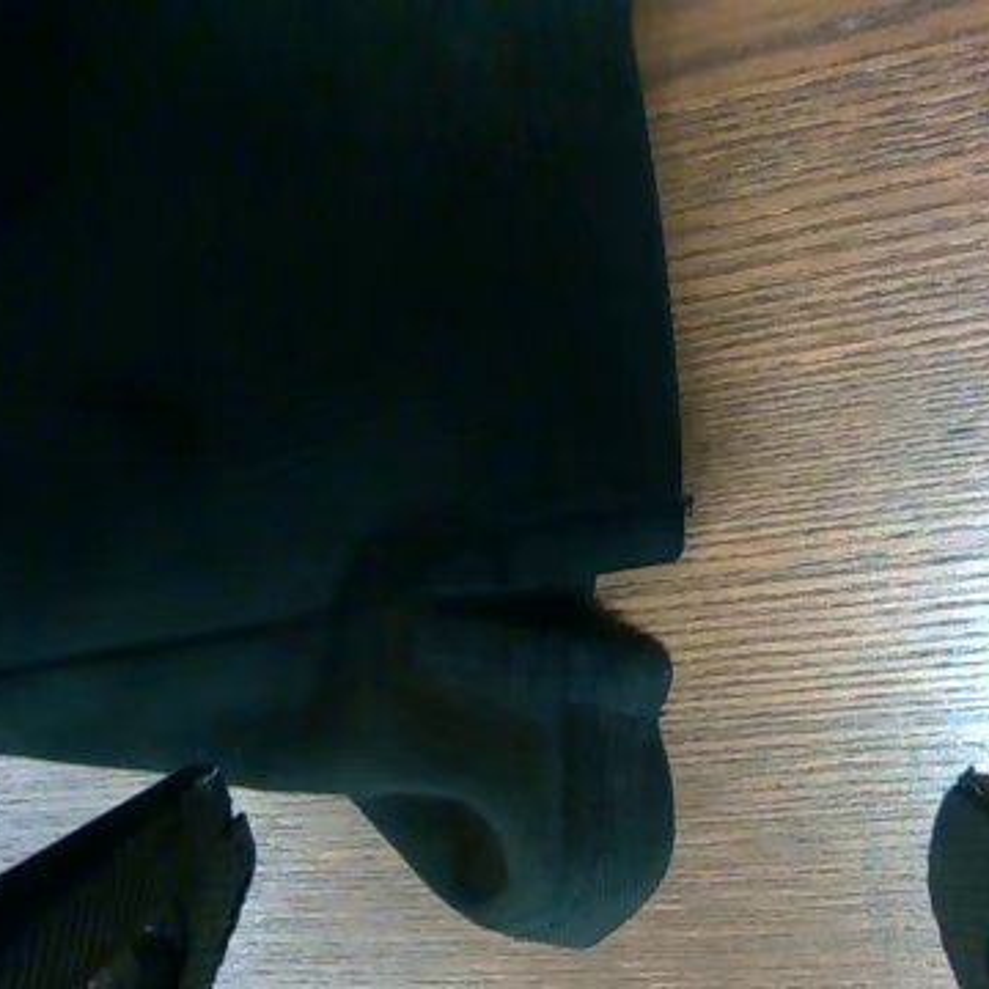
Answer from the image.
Prompt: 10 centimetres forward along the gripper axis — would that still leave it short of the black fabric @ x=201, y=449?
Response: no

Prompt: teleop check: sideways distance from claw to the black fabric @ x=201, y=449? Answer in a sentence.
Response: Laterally, the black fabric @ x=201, y=449 lies away from the gripper tips by 6 centimetres to the left.

Prompt: in gripper frame, up/down to the black fabric @ x=201, y=449? Answer in a sentence.
Response: In the tool frame, the up-or-down offset from the tool line to the black fabric @ x=201, y=449 is 2 centimetres up.

